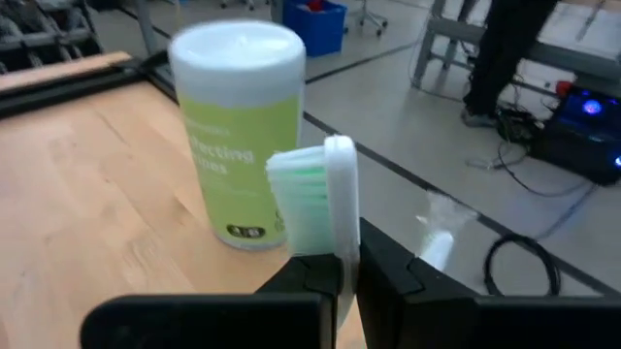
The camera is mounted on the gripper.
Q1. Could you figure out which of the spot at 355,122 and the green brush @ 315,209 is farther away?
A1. The spot at 355,122

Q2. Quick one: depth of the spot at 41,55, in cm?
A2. Roughly 171.0 centimeters

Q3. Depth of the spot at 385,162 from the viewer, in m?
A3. Roughly 1.813 meters

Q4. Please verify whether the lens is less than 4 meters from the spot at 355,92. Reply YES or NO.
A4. YES

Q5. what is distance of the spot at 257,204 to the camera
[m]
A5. Roughly 0.297 meters

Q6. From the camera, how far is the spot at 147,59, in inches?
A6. Roughly 24.4 inches

